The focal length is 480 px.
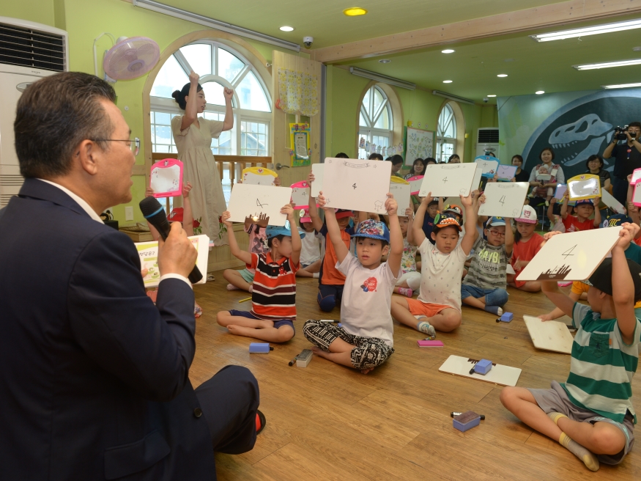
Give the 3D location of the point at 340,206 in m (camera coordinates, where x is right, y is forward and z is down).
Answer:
(0.13, 3.17, -0.22)

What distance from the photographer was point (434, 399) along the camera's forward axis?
2.33m

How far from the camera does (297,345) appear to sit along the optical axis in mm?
3007

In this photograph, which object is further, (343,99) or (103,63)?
(343,99)

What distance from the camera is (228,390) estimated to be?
1.54 m

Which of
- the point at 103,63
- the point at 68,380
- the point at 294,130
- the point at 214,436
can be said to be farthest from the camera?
the point at 294,130

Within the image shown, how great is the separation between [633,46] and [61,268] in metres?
7.31

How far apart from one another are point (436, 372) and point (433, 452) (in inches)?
31.2

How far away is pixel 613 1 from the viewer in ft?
13.2

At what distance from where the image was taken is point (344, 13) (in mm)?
4576

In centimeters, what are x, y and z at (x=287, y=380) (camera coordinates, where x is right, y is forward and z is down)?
(-17, 251, 72)

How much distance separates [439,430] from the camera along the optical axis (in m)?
2.05

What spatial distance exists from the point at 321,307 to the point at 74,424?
9.62 feet

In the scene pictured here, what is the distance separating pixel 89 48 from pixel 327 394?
347 cm

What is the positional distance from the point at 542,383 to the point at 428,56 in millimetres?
5248

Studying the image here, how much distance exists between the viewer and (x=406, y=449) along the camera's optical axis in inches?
74.9

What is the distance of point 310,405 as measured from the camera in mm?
2238

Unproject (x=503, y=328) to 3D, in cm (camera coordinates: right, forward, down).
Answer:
(130, 347, 62)

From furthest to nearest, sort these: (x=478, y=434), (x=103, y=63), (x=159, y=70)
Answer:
(x=159, y=70), (x=103, y=63), (x=478, y=434)

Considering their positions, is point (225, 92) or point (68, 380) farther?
point (225, 92)

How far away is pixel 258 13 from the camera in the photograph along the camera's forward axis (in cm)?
464

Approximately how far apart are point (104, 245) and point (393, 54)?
5318 mm

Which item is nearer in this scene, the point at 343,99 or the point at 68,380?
the point at 68,380
